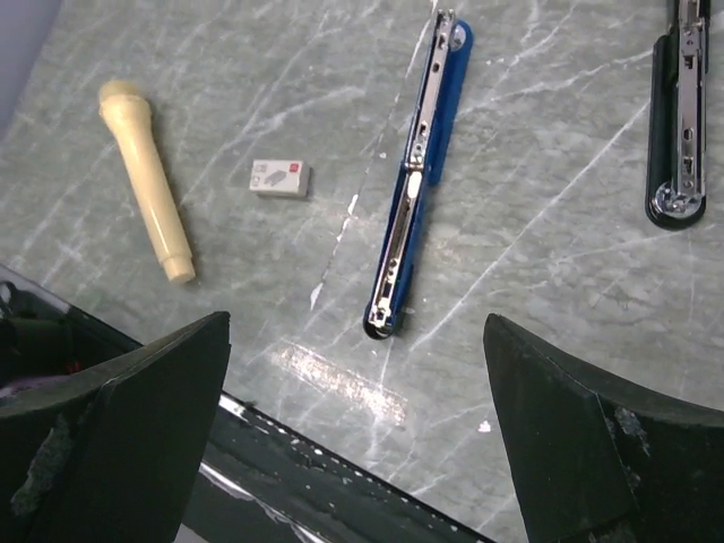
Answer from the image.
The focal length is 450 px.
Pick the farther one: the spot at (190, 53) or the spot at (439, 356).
the spot at (190, 53)
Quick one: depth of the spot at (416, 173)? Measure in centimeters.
36cm
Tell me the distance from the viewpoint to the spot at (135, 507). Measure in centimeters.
9cm
